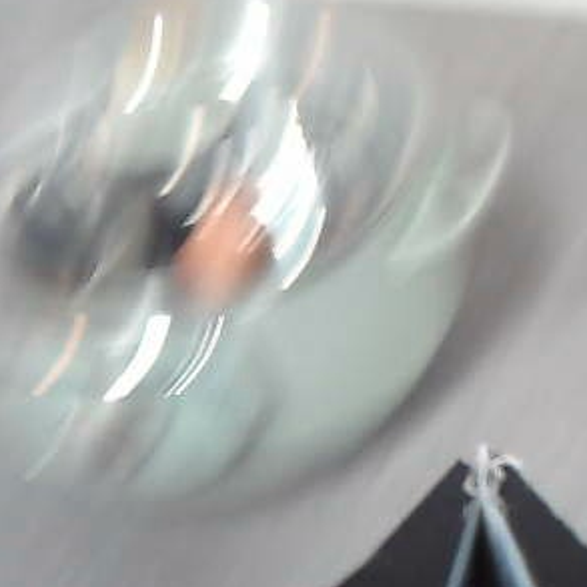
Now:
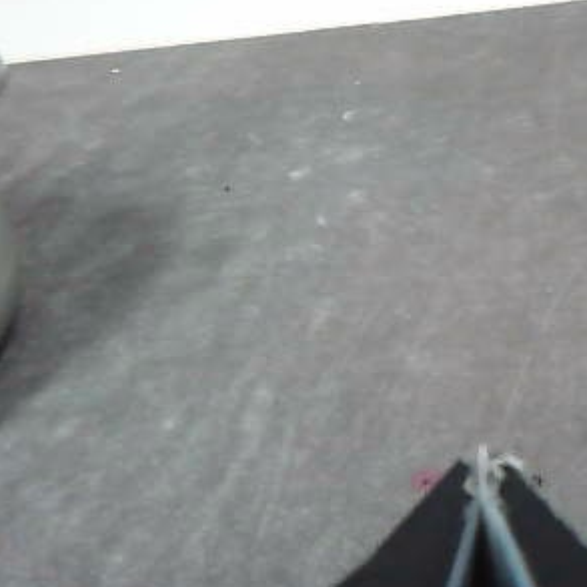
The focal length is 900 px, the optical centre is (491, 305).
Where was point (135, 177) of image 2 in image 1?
[515, 155]
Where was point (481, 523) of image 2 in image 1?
on the gripper
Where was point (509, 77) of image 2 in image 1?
out of view
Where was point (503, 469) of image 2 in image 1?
on the gripper
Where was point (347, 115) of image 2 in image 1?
out of view
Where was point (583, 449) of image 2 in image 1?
out of view
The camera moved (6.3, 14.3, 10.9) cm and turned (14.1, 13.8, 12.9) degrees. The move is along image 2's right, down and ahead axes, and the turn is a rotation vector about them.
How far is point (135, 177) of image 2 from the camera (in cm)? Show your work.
In image 1: (515, 155)
Lens distortion: small
Corrected for the turn = (515, 155) rotated by (-14.1, -13.8, -12.9) degrees = (287, 400)
Disparity in y = 400 - 177 = 223 px
Pixels from centre = 400 - 305 = 95 px
Depth = (focal length * move down - pixels from centre * move ahead) / disparity = (900 * 14.3 - 95 * 10.9) / 223 = (12870 - 1035.5) / 223 = 11834.5 / 223 = 53.1 cm
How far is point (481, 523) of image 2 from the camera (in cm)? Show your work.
In image 1: it moves with the camera, so can't triangulate
Estimated depth ≈ 11.1 cm
